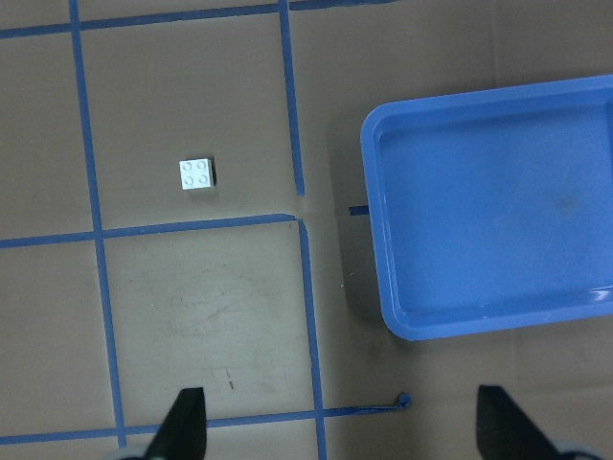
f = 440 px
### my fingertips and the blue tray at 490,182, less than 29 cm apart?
No.

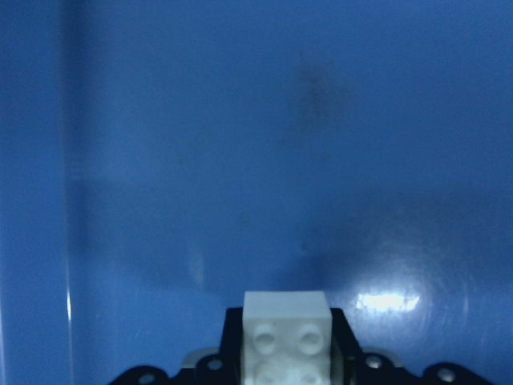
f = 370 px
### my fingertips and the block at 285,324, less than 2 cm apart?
No.

